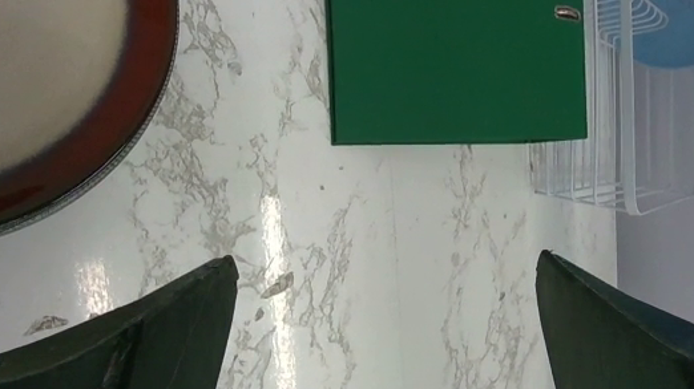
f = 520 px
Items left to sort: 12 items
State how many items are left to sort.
There are 12 items left to sort.
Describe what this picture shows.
A gripper's two dark fingers reach over a white marble-patterned surface with a green box-like object, part of a round brown-rimmed item, and a white wire rack holding something blue.
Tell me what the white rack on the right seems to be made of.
Coated metal wire
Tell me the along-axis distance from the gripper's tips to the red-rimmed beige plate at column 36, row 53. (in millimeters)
96
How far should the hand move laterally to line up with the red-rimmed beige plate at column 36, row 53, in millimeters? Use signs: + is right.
-139
